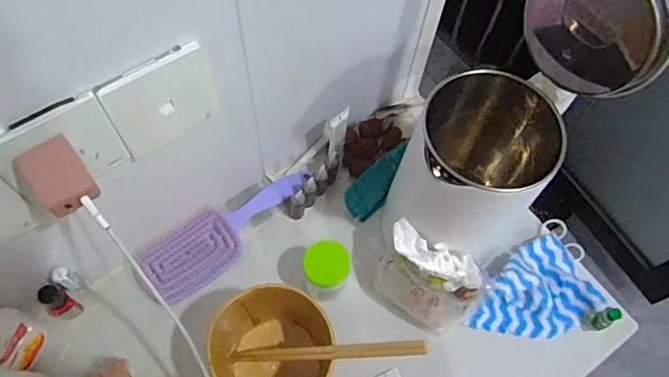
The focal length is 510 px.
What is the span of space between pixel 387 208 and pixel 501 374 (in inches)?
8.80

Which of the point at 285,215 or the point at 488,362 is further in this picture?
the point at 285,215

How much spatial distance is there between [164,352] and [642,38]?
0.515 meters

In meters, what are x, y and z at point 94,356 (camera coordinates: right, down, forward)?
(-0.265, 0.186, 0.541)

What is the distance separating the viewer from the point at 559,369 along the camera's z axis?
1.799 ft

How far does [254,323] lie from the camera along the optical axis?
21.33 inches

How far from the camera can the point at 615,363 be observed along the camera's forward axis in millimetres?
1339

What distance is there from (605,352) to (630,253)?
94.1 cm

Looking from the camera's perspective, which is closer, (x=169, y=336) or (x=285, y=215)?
(x=169, y=336)

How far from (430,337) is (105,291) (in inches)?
14.45

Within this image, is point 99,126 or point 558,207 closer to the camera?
point 99,126

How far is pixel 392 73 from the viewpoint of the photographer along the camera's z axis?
2.115 feet

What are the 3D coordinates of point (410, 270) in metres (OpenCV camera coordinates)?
(0.076, 0.083, 0.502)

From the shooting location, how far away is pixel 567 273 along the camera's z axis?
0.588 meters

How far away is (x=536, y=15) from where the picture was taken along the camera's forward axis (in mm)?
422

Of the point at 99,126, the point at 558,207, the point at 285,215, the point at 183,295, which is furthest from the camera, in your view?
the point at 558,207

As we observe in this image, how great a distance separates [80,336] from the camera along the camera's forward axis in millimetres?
542

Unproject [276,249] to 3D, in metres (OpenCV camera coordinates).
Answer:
(-0.070, 0.074, 0.606)

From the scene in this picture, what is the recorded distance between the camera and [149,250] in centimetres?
58.0

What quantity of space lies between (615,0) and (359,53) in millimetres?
262

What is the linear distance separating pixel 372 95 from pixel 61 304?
428mm

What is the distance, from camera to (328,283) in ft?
1.713

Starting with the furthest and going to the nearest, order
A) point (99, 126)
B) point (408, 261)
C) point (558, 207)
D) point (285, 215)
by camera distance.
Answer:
point (558, 207) → point (285, 215) → point (408, 261) → point (99, 126)
